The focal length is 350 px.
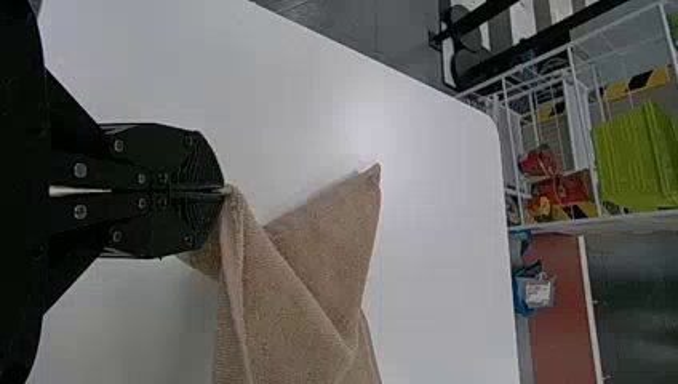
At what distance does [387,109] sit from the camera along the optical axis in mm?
443

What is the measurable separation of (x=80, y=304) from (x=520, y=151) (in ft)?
7.634

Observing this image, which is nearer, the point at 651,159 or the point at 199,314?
the point at 199,314

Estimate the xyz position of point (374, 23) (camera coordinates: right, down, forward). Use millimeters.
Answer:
(179, -839, 1727)

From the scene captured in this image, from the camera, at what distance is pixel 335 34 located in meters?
1.559

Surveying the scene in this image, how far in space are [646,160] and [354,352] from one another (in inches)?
53.05

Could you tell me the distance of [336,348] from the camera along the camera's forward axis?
293mm

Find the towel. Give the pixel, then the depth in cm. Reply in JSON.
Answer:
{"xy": [296, 295], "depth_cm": 27.2}

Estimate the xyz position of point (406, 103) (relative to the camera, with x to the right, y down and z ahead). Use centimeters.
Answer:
(9.1, -11.8, 46.8)

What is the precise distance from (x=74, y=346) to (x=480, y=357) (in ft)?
1.475

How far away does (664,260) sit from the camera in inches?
148.79

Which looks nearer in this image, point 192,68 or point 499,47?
point 192,68

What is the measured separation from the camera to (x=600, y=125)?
1.302 m

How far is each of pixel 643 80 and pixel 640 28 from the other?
1.117 ft

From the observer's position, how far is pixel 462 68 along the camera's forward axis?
6.736 ft

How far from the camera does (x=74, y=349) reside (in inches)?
8.92

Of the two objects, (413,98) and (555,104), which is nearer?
(413,98)

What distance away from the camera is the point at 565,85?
5.655 feet
